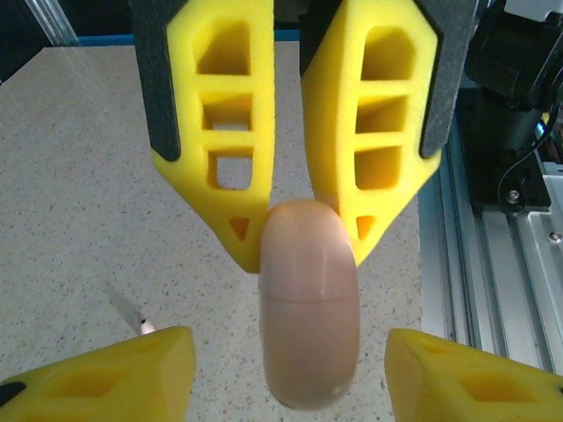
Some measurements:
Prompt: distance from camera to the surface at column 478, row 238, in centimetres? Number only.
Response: 34

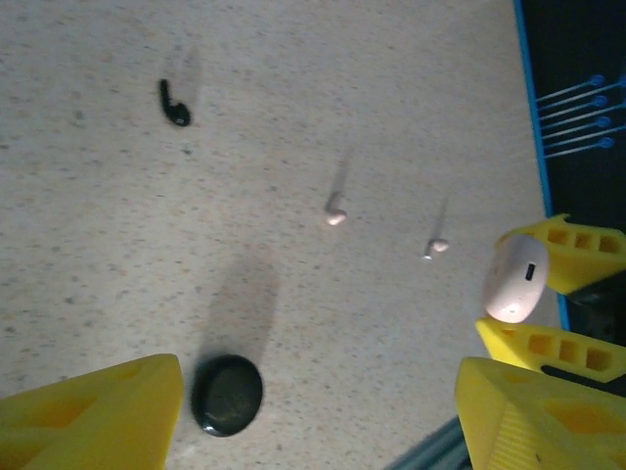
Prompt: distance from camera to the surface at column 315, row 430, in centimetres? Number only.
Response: 30

